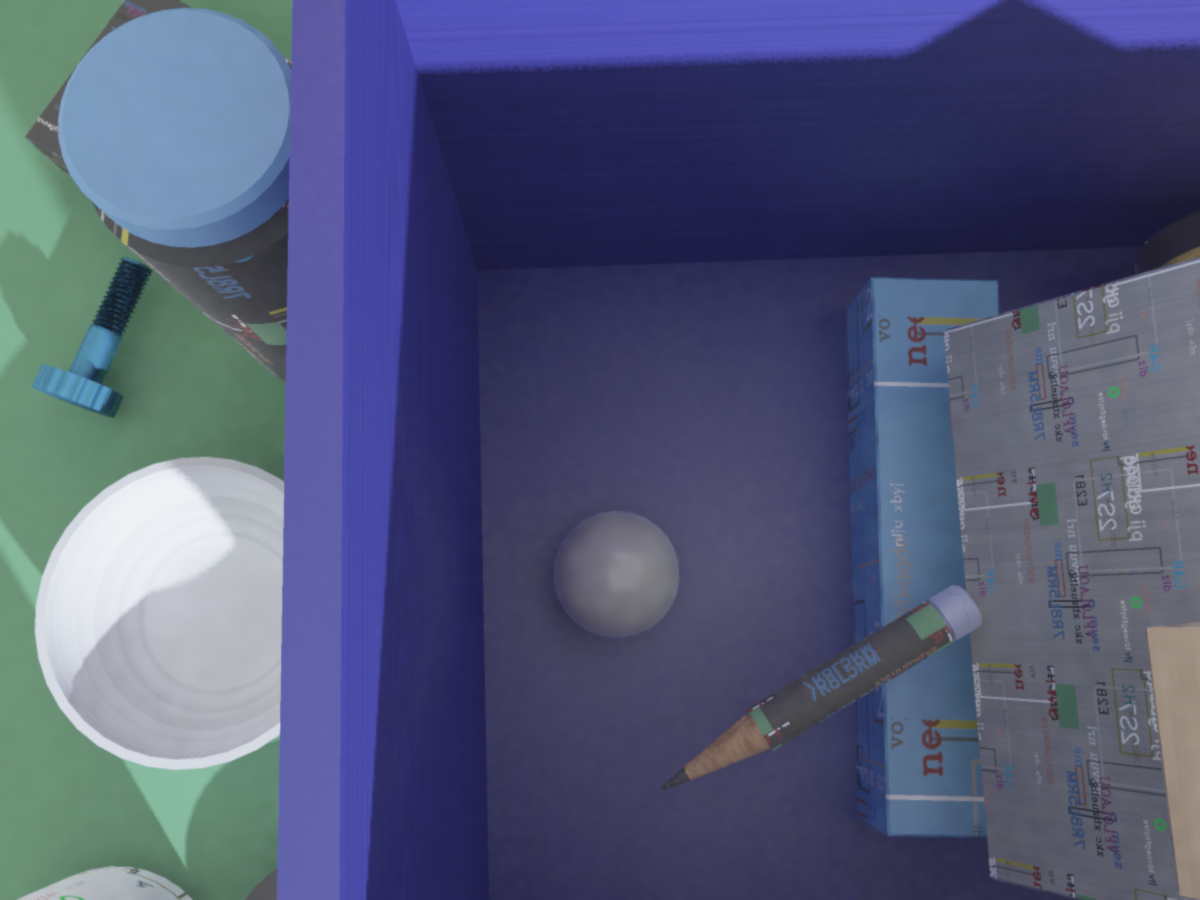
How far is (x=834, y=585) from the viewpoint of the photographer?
0.379 m

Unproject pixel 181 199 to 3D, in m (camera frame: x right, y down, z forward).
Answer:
(-0.098, -0.059, 0.246)

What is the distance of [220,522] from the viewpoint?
37.8 cm

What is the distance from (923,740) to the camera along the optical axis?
0.331 m

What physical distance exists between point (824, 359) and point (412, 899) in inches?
9.95

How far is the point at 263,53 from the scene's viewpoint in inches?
9.96

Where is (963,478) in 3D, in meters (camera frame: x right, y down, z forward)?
(0.109, 0.009, 0.315)

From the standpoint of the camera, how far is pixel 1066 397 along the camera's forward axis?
287 mm

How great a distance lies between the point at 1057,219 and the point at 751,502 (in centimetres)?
14.8

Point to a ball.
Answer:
[616,574]

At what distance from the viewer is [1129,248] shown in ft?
1.327

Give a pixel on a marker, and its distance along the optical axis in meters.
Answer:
(840, 681), 0.299 meters

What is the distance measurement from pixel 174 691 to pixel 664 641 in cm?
17.3

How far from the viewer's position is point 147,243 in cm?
26.2

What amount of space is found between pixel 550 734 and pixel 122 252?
0.245 meters

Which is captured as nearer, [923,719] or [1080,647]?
[1080,647]

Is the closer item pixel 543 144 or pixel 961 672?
pixel 543 144

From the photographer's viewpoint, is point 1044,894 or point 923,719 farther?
point 1044,894

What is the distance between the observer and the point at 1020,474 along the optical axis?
0.979 feet
